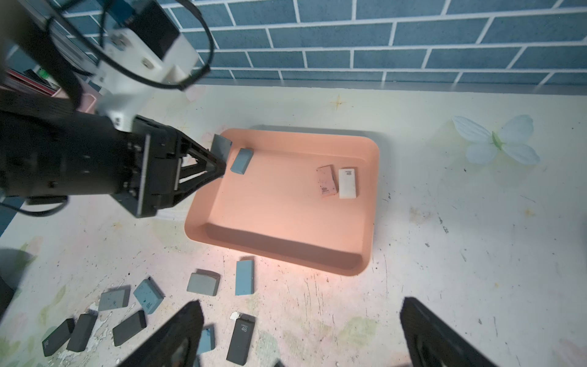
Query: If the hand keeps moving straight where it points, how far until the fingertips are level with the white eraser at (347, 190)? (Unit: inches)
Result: 8.9 inches.
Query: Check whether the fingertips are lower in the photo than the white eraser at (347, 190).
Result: Yes.
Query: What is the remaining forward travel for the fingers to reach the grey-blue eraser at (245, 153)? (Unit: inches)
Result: 12.1 inches.
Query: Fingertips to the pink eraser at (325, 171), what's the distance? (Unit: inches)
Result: 10.4 inches.
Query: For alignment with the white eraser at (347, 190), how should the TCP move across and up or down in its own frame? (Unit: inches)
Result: 3.1 inches right, 2.3 inches down.
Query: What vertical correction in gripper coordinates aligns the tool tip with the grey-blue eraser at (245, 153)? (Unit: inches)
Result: 1.1 inches down.
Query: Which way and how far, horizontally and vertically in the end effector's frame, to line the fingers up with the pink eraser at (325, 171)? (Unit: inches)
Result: 1.8 inches right, 1.6 inches down.
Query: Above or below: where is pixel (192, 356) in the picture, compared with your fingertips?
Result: Below.
